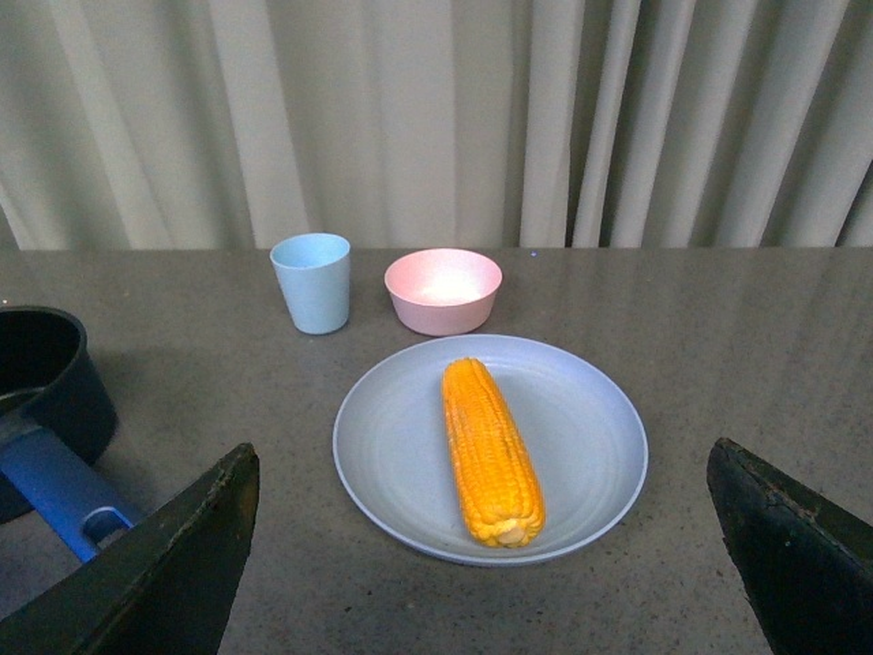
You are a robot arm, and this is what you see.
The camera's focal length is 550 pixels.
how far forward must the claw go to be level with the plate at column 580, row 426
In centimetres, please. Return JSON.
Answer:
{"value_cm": 25.1}
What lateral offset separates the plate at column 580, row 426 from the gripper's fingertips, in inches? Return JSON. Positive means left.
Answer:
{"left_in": -4.0}
